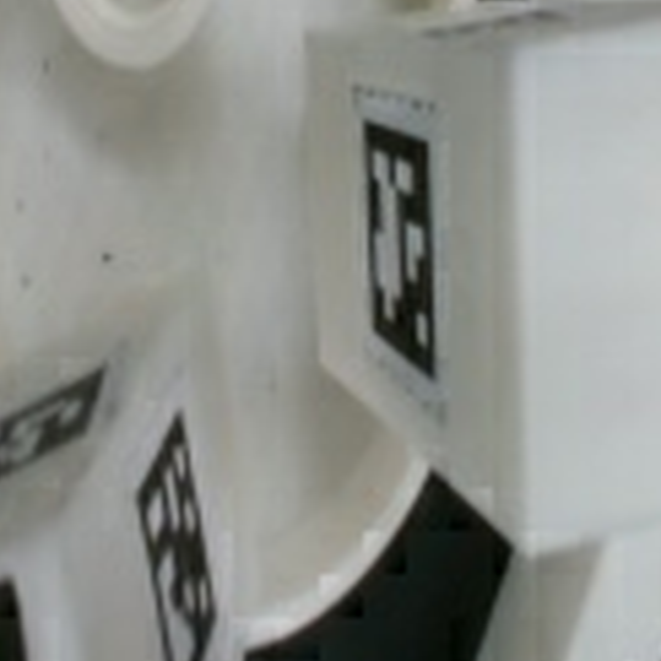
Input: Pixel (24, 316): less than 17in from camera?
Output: Yes
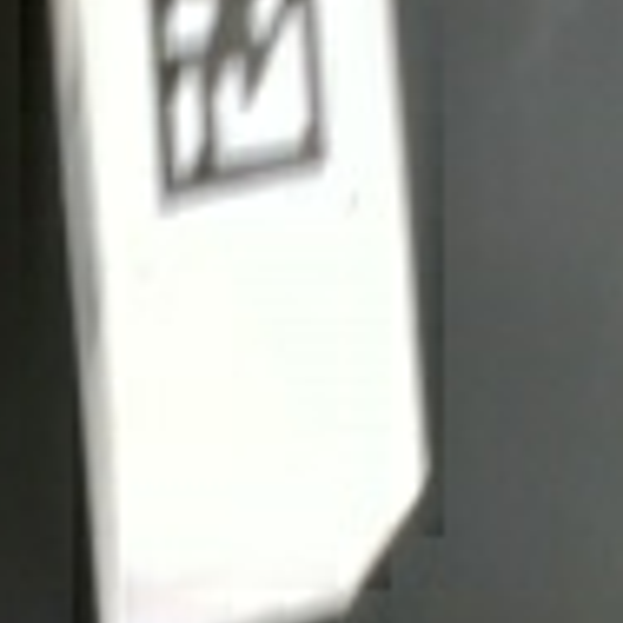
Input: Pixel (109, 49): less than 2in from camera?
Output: No
